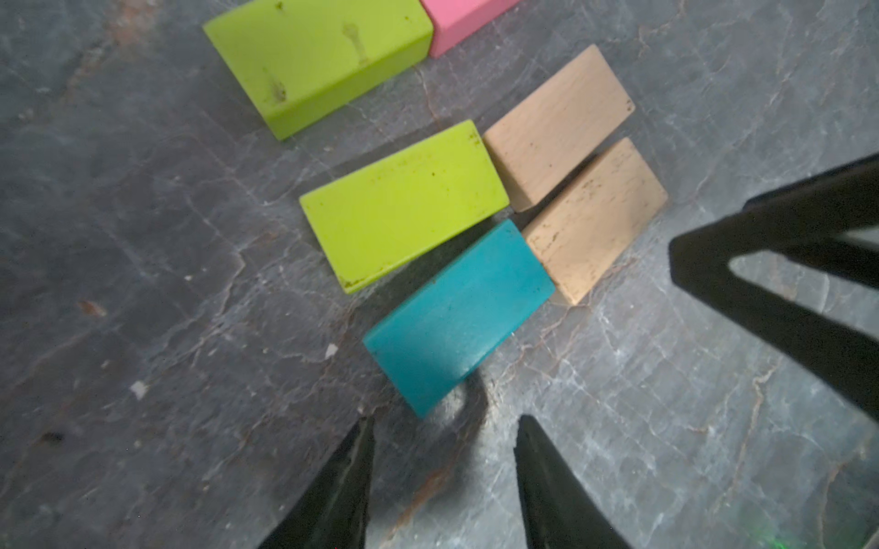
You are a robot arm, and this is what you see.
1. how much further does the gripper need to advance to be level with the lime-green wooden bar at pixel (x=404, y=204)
1.2 inches.
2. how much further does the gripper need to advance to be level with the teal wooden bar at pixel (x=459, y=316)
0.7 inches.
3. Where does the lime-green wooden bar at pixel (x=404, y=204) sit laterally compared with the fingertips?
0.5 inches left.
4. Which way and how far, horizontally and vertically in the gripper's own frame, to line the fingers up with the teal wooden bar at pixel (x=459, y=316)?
0.2 inches right, 1.2 inches up.
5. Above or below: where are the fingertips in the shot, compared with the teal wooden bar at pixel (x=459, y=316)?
Below.
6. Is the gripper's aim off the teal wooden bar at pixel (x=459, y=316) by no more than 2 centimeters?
Nope.
